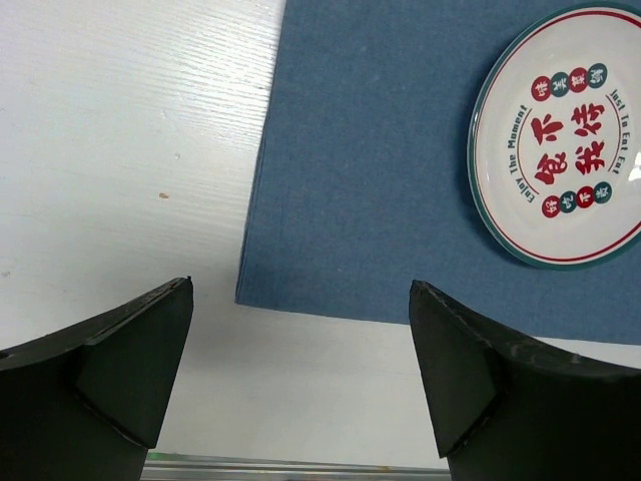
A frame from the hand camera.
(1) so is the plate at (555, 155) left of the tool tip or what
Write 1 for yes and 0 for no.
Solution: 0
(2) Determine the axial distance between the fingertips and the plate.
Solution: roughly 17.5 cm
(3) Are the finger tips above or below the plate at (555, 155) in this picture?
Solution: below
